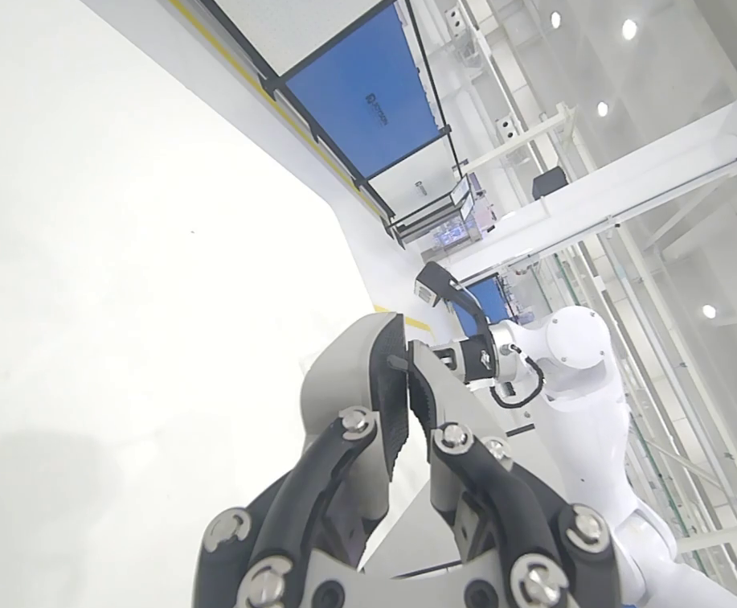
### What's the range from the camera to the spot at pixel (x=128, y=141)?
13.8 inches

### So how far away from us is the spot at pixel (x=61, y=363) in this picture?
8.7 inches

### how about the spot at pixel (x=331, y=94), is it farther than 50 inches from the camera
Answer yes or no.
yes

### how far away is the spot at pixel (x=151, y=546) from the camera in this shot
8.2 inches

